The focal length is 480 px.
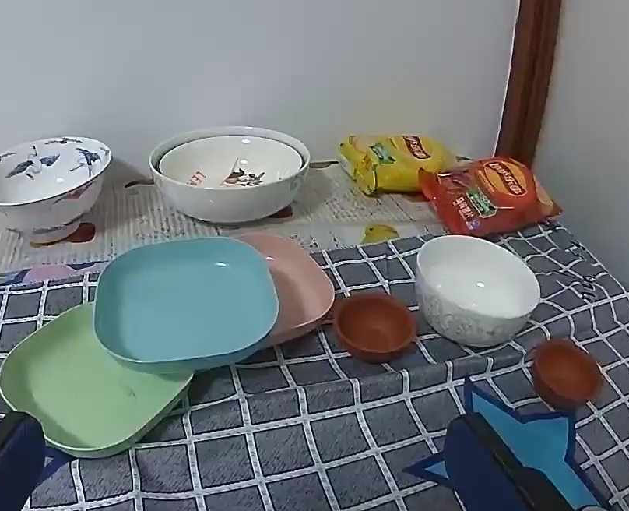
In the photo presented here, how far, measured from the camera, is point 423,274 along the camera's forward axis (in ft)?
1.351

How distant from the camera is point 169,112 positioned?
2.024 feet

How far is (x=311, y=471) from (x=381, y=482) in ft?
0.162

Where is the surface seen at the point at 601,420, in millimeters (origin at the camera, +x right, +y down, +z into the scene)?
(263, 140, 356)

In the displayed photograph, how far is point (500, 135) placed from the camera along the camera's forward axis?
0.842 meters

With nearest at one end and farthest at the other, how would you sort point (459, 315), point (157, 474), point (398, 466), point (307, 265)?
point (157, 474) → point (398, 466) → point (459, 315) → point (307, 265)

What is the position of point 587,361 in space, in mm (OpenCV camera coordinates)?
(255, 92, 384)

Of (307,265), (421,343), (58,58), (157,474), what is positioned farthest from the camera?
(58,58)

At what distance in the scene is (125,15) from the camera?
0.526 m

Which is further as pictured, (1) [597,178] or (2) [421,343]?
(1) [597,178]

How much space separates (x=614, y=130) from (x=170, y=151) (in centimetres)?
67.0

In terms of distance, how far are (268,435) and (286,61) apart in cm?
51.2

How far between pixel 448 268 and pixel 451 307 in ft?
0.286

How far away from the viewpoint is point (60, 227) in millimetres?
485

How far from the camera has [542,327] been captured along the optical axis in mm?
435

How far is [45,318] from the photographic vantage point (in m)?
0.385

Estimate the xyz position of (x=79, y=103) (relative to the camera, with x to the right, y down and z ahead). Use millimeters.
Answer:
(-307, -207, 561)

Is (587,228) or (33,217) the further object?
(587,228)

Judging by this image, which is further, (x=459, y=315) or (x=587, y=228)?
(x=587, y=228)

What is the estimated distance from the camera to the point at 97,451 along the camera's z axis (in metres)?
0.273

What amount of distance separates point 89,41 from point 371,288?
1.522 ft

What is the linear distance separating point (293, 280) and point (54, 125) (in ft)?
1.292

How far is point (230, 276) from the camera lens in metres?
0.405
